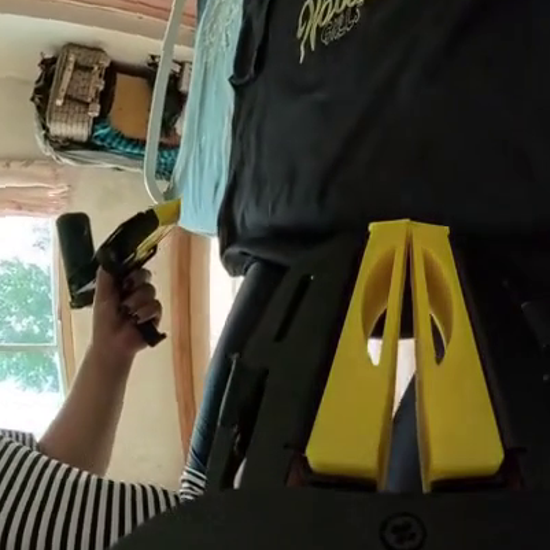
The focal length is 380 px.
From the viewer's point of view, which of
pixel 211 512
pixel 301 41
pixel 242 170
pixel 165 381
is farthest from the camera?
pixel 165 381

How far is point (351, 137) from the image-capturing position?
0.384 m

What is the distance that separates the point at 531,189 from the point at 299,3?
521 millimetres

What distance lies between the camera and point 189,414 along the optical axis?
12.177 ft

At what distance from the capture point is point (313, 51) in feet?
1.572

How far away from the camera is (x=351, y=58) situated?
0.395 m

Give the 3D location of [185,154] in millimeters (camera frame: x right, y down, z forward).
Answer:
(-275, -343, 1114)

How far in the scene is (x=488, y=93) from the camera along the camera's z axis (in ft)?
0.757

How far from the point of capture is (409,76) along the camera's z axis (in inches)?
12.09

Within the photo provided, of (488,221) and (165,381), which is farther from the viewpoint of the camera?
(165,381)

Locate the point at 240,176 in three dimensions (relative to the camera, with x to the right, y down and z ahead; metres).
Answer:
(-0.067, -0.176, 0.696)

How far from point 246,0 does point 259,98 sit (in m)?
0.309

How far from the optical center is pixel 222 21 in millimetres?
947

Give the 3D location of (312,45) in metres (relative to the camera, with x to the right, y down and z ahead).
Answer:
(0.035, -0.318, 0.483)

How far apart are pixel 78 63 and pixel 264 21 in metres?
2.244

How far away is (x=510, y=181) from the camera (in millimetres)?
222

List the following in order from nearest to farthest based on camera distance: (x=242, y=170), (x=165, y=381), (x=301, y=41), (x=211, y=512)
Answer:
(x=211, y=512) < (x=301, y=41) < (x=242, y=170) < (x=165, y=381)

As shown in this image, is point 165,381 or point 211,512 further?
point 165,381

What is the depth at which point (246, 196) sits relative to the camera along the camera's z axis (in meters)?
0.657

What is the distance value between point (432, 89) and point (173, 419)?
12.827ft

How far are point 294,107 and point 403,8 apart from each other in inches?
8.95

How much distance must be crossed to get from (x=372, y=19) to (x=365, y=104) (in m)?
0.109

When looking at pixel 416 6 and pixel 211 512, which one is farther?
pixel 416 6
